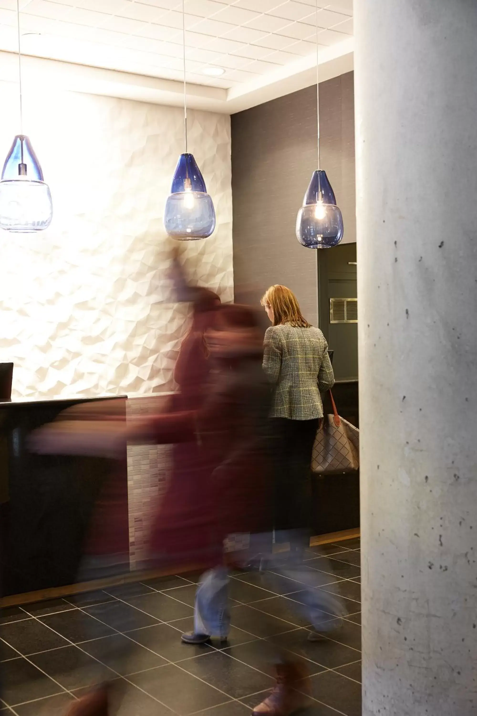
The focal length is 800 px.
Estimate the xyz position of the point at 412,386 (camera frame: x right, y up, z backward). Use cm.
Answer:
(49, -8, -223)

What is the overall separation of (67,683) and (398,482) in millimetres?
1903

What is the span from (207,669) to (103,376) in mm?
3386

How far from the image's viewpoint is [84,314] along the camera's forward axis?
6.42 m

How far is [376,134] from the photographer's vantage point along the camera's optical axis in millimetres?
2299

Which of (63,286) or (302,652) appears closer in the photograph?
(302,652)

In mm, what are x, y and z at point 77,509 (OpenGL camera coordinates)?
(-924, -868, -4566)

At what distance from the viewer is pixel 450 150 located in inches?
84.6

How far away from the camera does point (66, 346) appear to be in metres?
6.32

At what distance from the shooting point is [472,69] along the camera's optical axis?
214 cm

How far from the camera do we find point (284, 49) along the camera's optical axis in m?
5.69

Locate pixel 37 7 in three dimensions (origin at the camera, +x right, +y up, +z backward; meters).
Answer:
(-1.22, 2.13, -4.84)

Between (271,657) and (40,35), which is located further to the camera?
(40,35)

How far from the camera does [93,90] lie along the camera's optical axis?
631cm

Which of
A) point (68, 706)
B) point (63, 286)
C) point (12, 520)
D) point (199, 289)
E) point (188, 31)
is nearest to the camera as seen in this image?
point (199, 289)

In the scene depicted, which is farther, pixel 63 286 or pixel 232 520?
pixel 63 286

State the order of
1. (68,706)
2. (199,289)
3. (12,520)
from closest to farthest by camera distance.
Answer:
(199,289) < (68,706) < (12,520)

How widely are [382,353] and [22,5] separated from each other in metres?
3.70

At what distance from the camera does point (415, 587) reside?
2.23 m

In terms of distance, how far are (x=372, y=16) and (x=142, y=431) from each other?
4.65 feet

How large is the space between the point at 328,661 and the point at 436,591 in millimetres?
1535

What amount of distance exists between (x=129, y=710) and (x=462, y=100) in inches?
98.7

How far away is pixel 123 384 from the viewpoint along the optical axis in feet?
21.6
